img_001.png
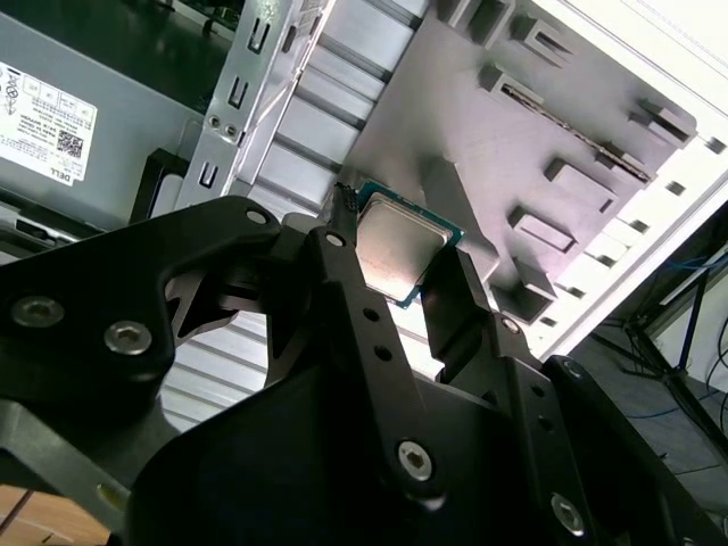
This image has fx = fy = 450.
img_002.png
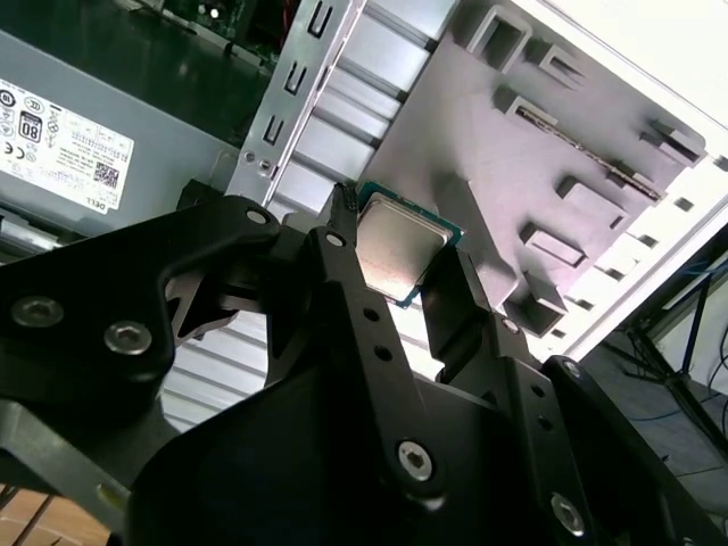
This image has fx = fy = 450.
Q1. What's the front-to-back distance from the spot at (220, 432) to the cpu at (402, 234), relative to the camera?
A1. 8.7 centimeters

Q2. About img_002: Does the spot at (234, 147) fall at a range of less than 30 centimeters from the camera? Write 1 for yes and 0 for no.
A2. 1

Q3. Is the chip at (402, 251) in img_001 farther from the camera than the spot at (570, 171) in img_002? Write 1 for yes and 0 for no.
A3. 0

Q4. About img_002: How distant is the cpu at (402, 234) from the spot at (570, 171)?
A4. 26.4 centimeters

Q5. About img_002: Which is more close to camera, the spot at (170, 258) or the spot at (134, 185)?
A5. the spot at (170, 258)

